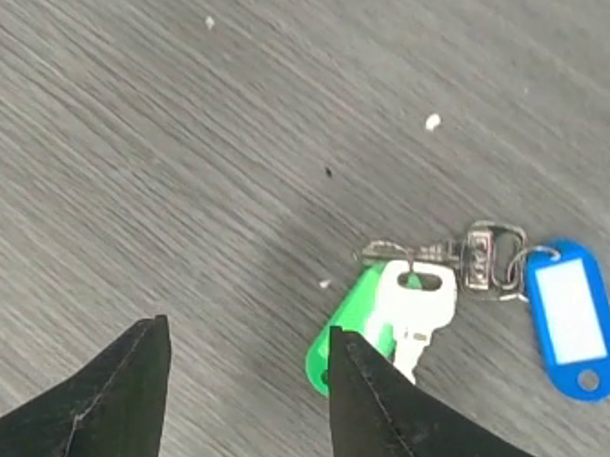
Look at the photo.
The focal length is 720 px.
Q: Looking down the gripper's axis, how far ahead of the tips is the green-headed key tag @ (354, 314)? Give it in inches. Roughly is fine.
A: 2 inches
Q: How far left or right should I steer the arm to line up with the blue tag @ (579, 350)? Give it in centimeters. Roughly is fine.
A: Right by 10 centimeters
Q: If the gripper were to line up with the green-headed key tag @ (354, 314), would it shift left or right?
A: Right
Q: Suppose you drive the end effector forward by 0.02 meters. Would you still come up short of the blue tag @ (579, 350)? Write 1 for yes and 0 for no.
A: 1
